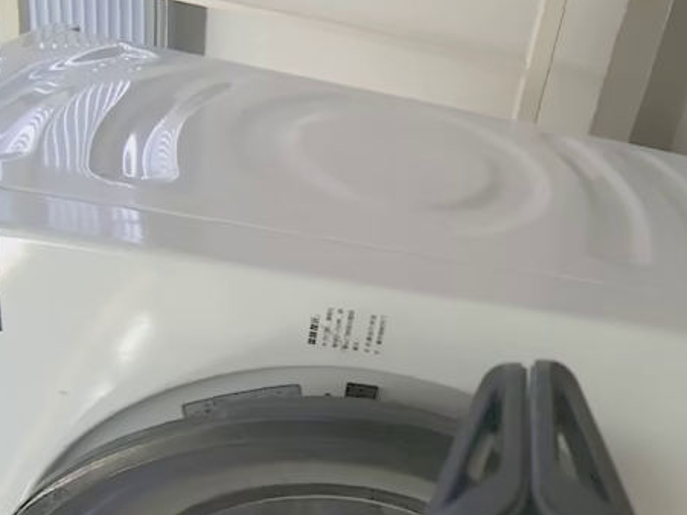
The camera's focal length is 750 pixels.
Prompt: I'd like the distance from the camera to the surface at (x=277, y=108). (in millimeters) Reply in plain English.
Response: From the lens, the surface at (x=277, y=108) is about 582 millimeters away.

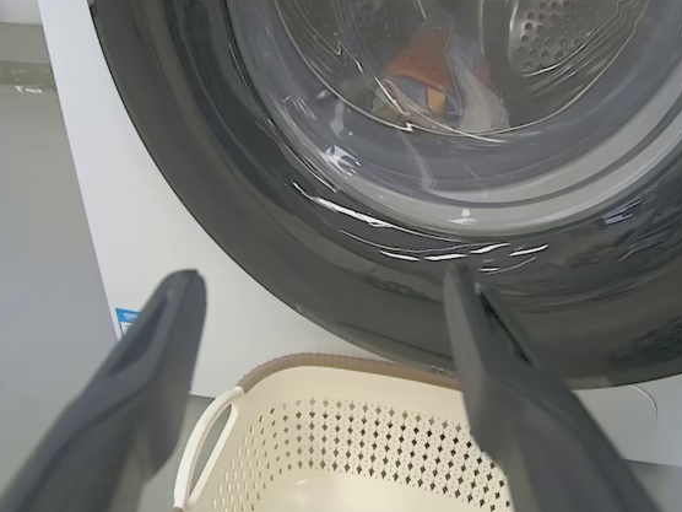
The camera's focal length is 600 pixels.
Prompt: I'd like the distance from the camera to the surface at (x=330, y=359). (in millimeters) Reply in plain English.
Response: From the lens, the surface at (x=330, y=359) is about 519 millimeters away.

